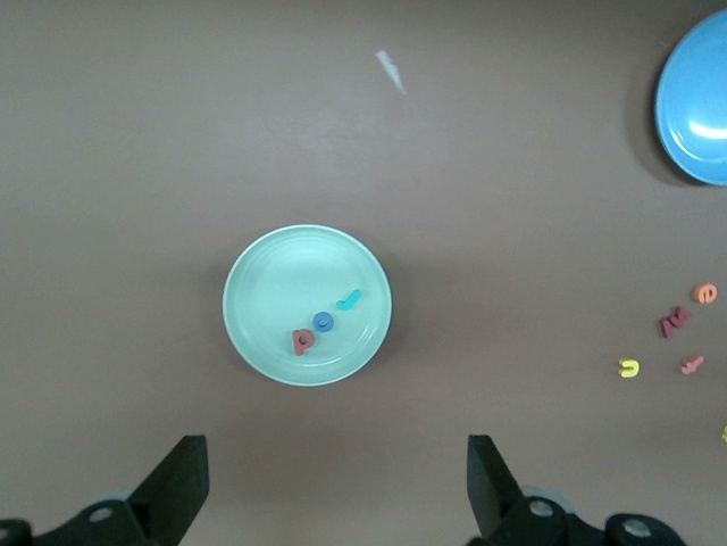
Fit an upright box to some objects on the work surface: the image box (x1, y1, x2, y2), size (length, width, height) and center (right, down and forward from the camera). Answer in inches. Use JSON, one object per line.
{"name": "mint green plate", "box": [223, 225, 392, 386], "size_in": [7.6, 7.5, 0.9], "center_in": [-2.6, 1.6, 21.1]}

